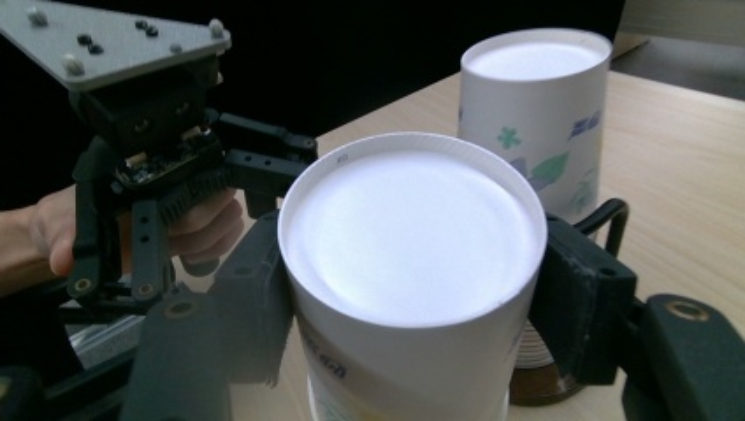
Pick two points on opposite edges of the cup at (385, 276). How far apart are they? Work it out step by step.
True size ≈ 4.6 cm
Endpoints: (290, 276), (535, 276)
Apparent size = 535 − 290 = 245 px
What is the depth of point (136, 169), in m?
0.172
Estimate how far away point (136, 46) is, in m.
0.149
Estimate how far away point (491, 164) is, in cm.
8.9
